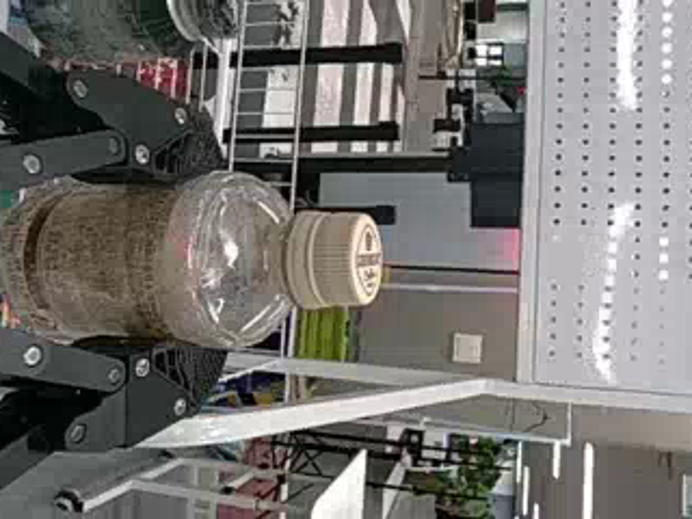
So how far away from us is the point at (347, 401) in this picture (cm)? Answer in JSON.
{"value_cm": 32.9}

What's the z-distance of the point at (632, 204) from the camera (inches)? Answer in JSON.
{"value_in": 16.6}

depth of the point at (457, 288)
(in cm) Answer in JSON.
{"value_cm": 181.4}

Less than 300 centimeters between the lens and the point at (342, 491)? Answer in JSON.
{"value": true}

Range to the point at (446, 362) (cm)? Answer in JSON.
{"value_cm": 202.2}

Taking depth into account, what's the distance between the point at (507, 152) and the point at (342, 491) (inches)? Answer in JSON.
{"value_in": 45.8}

